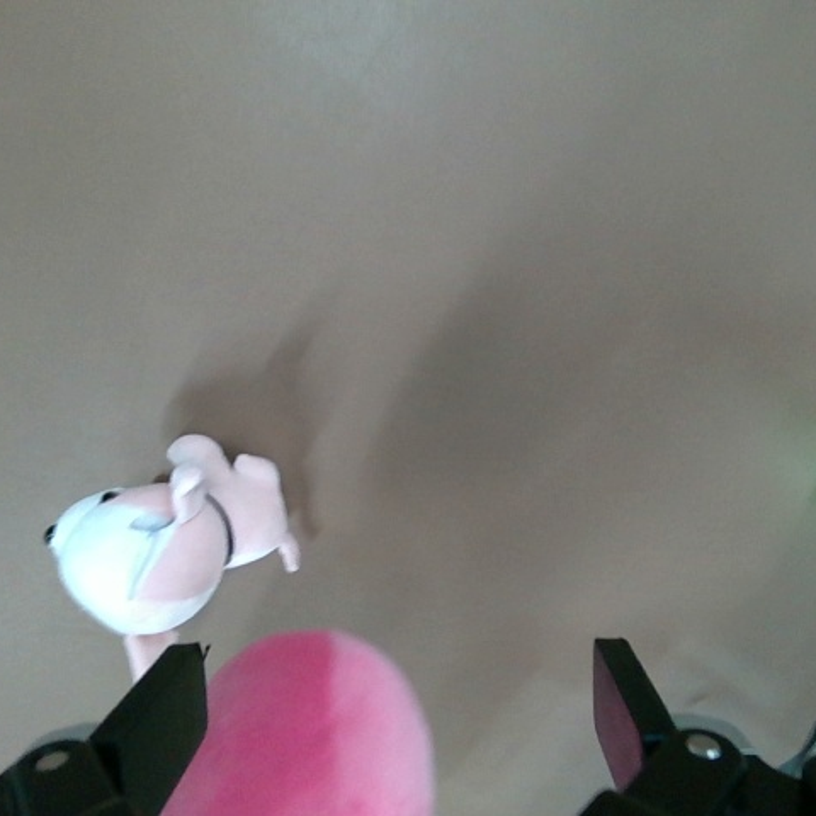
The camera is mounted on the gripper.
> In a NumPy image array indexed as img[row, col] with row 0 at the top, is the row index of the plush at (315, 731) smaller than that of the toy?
no
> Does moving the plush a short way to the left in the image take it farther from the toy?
no
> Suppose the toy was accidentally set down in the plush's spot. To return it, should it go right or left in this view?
left
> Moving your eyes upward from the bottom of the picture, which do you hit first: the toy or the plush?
the plush
